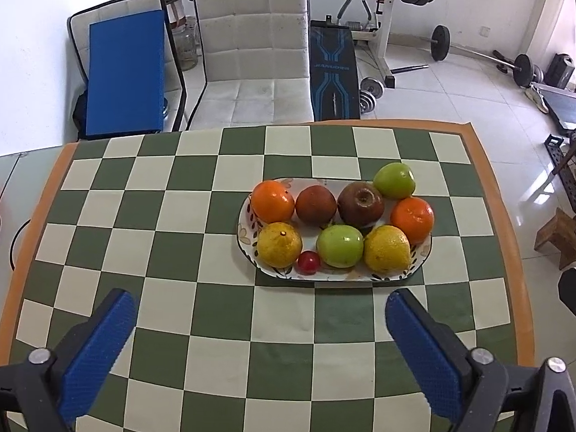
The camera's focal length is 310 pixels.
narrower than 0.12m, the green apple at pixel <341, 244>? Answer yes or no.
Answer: Yes.
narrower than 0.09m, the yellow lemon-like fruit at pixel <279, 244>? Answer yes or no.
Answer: Yes.
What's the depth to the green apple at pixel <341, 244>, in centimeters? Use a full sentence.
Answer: In camera coordinates, the green apple at pixel <341, 244> has a depth of 36.3cm.
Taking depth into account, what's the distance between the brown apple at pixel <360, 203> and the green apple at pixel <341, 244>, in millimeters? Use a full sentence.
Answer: Measured in 3D, the distance from the brown apple at pixel <360, 203> to the green apple at pixel <341, 244> is 63mm.
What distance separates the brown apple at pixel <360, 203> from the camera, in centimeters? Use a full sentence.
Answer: Relative to the camera, the brown apple at pixel <360, 203> sits at a depth of 38.4cm.
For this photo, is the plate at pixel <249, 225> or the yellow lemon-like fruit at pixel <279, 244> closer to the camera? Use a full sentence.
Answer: Of the plate at pixel <249, 225> and the yellow lemon-like fruit at pixel <279, 244>, the one in front from the camera's view is the yellow lemon-like fruit.
